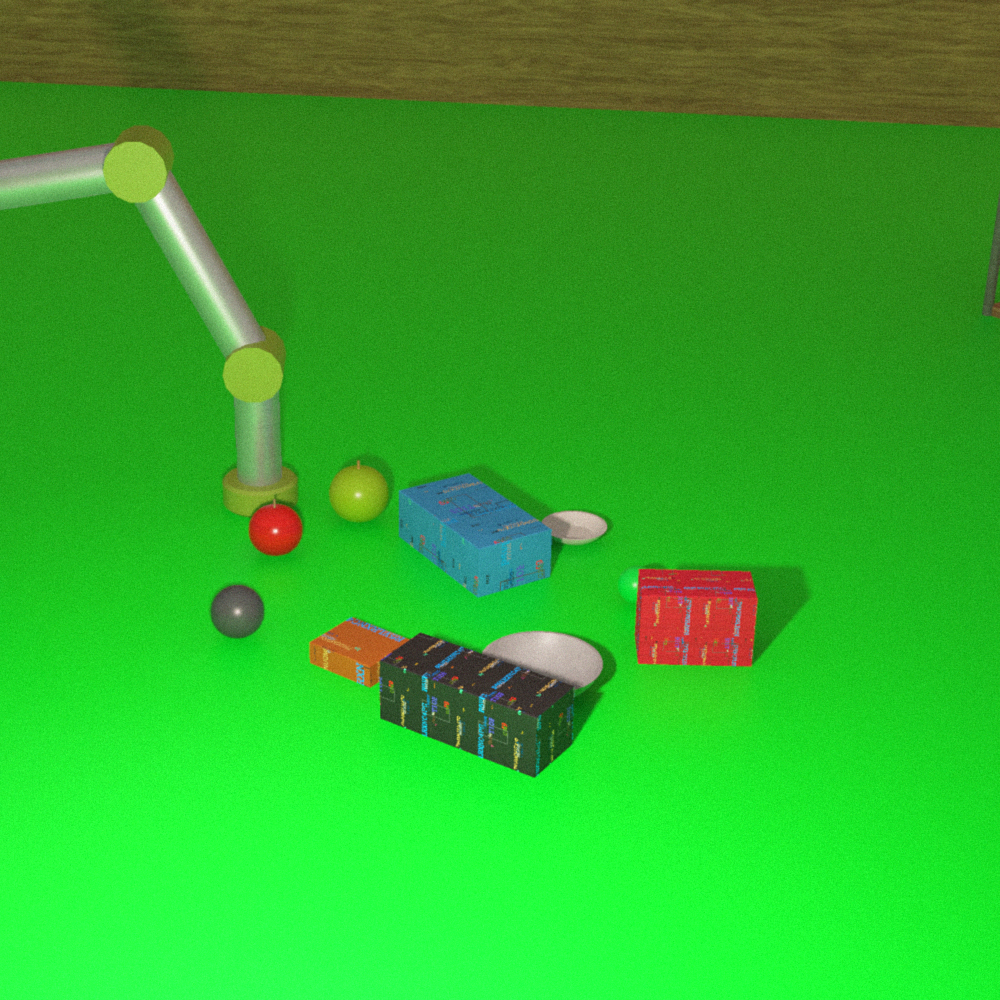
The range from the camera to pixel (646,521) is 7.0 feet.
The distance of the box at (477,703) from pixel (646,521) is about 1.8 feet.
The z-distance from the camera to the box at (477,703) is 5.4 feet.
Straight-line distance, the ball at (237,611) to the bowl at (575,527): 1.5 feet.
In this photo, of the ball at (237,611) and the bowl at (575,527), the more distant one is the bowl.
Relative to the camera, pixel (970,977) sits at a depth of 4.6 feet.
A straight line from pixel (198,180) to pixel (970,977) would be 8.3 feet long.
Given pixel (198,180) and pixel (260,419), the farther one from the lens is pixel (198,180).
